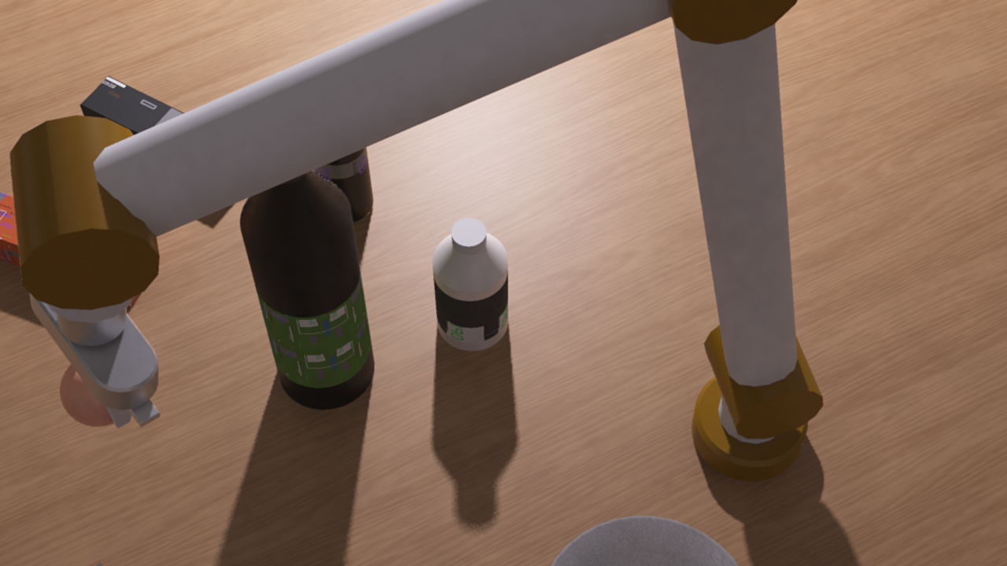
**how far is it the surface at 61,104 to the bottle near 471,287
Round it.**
0.5 m

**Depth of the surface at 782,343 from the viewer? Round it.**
1.1 m

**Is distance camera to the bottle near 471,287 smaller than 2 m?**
yes

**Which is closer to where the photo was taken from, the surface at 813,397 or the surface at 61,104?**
the surface at 813,397

